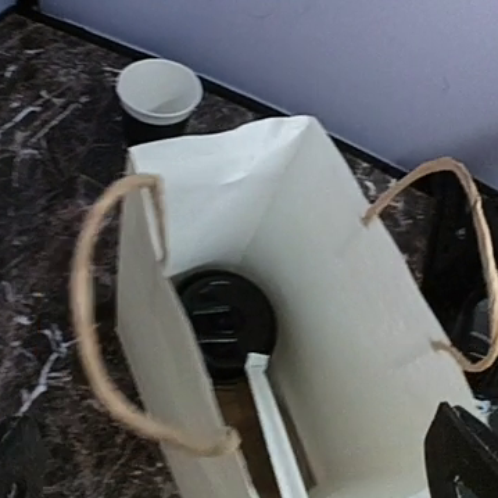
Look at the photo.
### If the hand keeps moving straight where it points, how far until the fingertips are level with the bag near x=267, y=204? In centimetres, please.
21.9 centimetres from the fingertips.

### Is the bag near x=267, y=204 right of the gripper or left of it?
I'd say right.

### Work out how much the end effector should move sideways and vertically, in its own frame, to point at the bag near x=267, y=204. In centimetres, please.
It's 2.3 centimetres to the right and 4.6 centimetres down.

